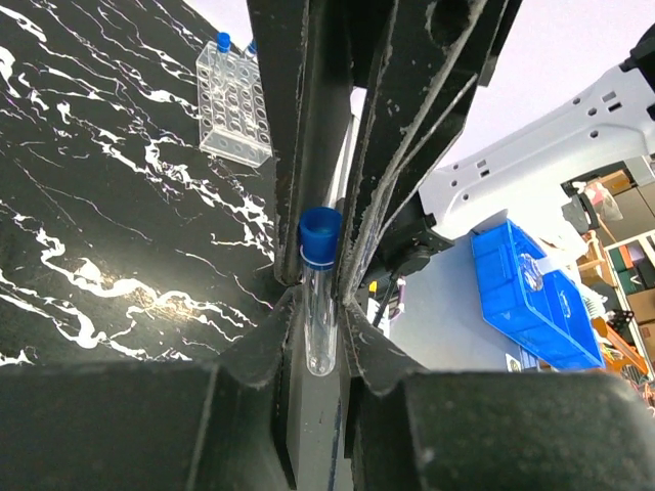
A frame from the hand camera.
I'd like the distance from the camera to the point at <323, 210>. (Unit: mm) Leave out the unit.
116
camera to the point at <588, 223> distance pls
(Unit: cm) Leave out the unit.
169.3
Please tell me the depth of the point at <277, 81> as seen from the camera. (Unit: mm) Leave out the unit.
97
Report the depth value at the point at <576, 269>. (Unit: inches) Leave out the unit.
40.5
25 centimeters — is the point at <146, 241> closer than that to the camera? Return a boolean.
false
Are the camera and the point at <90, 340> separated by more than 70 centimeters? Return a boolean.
false
